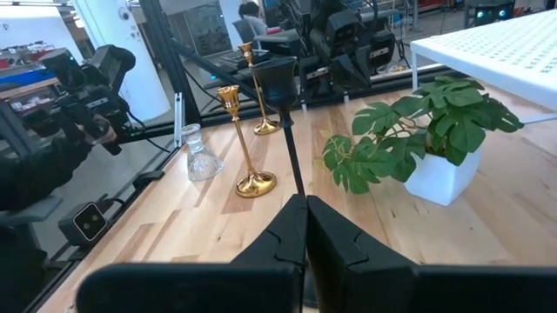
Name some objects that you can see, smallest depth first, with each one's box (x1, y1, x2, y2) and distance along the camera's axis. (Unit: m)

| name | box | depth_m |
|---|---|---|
| white perforated rack | [411, 10, 557, 110] | 0.243 |
| green potted plant | [323, 77, 524, 205] | 0.280 |
| gold candlestick holder | [217, 85, 277, 198] | 0.435 |
| clear glass vase | [182, 123, 224, 181] | 0.520 |

